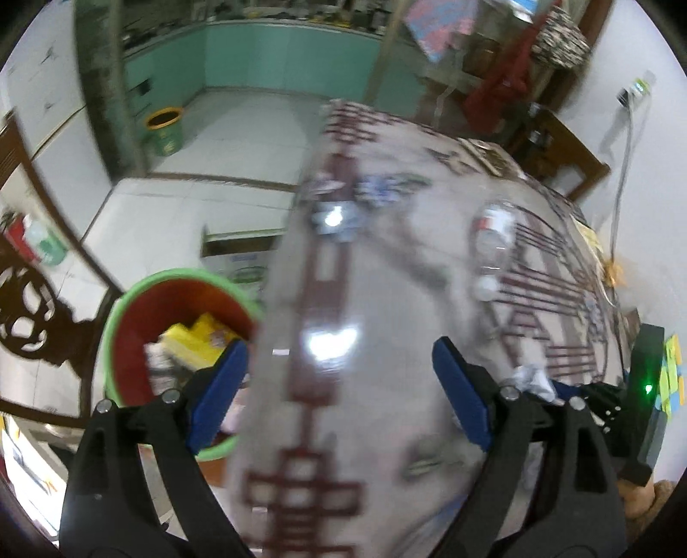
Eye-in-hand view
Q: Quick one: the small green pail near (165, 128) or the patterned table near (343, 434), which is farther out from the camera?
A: small green pail
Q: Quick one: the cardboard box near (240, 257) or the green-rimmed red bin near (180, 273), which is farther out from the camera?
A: cardboard box
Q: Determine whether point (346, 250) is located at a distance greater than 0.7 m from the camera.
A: No
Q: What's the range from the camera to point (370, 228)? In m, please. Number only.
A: 0.326
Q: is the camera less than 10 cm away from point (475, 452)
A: No
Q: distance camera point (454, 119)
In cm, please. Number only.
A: 93.9
